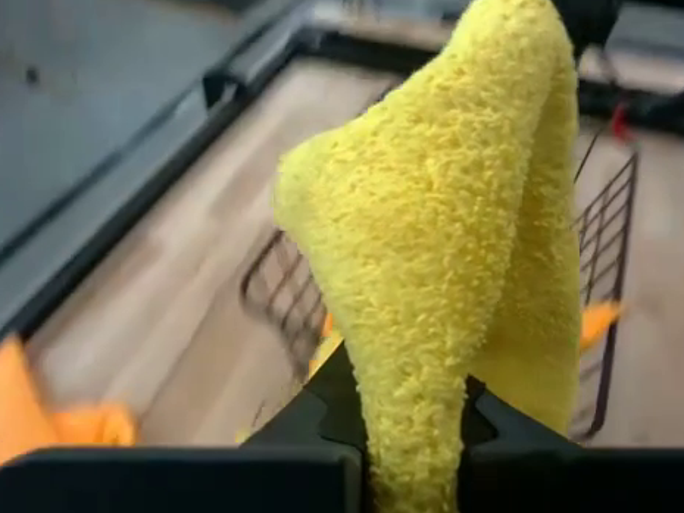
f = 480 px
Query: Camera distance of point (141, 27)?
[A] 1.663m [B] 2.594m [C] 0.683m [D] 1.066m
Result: B
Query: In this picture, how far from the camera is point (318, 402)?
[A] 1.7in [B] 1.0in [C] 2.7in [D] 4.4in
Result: C
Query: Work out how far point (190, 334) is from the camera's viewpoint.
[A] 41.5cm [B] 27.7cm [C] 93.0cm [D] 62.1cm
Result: A
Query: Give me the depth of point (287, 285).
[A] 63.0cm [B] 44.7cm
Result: B
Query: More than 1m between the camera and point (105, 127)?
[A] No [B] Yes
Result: B
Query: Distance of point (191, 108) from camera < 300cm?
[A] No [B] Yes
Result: B
